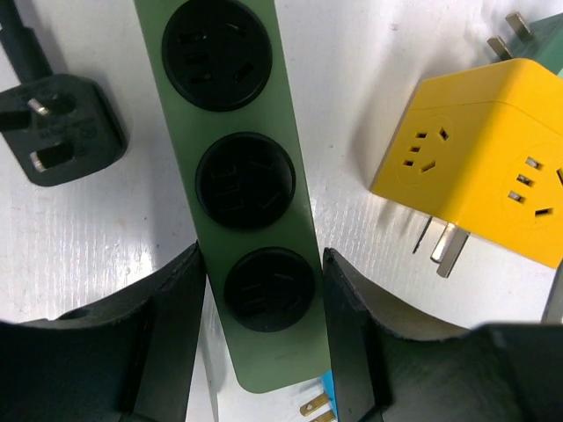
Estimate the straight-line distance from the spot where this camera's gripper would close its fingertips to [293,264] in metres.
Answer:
0.019

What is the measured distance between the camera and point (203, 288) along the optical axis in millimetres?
135

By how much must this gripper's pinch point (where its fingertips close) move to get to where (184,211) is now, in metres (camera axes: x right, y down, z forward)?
(-0.037, -0.018, 0.004)

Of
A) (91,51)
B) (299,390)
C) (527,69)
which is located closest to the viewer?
(527,69)

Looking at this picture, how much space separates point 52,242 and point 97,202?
25mm

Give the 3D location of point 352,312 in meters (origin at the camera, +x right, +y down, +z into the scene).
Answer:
(0.018, 0.025, 0.088)

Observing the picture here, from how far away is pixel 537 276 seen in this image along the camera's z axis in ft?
0.679

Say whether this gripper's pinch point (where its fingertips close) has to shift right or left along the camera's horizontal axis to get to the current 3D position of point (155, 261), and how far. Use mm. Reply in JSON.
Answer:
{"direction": "left", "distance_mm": 51}

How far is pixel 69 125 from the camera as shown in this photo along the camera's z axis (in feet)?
0.392

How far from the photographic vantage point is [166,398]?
0.308 feet

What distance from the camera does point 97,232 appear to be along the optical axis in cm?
14.8

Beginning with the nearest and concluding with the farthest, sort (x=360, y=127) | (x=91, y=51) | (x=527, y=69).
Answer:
(x=527, y=69) < (x=91, y=51) < (x=360, y=127)

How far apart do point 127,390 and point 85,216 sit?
9.7 centimetres

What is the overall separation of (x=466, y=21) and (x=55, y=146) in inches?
7.30

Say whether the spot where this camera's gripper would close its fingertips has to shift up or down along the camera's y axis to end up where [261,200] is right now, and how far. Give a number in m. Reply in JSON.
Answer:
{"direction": "up", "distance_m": 0.023}

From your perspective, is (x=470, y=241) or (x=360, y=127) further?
(x=470, y=241)

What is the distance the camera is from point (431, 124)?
0.141m

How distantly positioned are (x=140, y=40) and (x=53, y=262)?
0.100 m

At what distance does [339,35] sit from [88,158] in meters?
0.116

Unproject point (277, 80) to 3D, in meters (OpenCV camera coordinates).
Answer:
(-0.001, -0.047, 0.122)

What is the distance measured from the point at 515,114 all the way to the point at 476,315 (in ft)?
0.448

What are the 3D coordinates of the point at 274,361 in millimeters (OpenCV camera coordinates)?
(-3, 63, 146)

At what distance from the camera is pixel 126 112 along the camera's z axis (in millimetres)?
140

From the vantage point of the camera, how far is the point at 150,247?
0.505 ft

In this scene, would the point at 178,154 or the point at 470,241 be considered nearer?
the point at 178,154

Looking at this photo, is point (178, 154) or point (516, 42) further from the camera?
point (516, 42)

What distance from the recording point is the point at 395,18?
0.507ft
